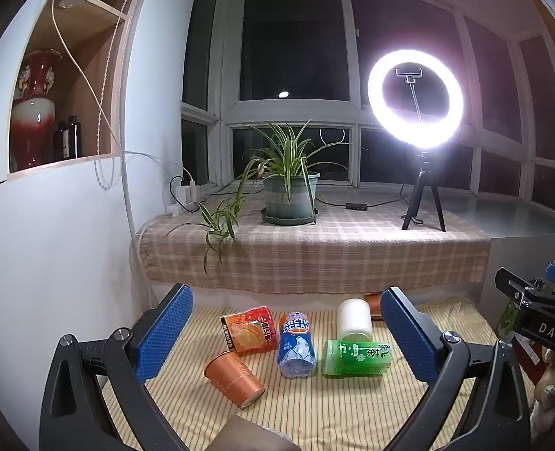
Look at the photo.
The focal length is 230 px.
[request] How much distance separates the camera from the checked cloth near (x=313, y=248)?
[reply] 45.3 cm
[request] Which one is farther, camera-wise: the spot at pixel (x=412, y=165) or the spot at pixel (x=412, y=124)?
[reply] The spot at pixel (x=412, y=165)
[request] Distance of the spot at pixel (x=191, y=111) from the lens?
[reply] 76.9 cm
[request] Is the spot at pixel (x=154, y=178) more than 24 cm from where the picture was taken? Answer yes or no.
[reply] Yes
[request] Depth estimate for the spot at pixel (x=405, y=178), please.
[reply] 112.8 cm
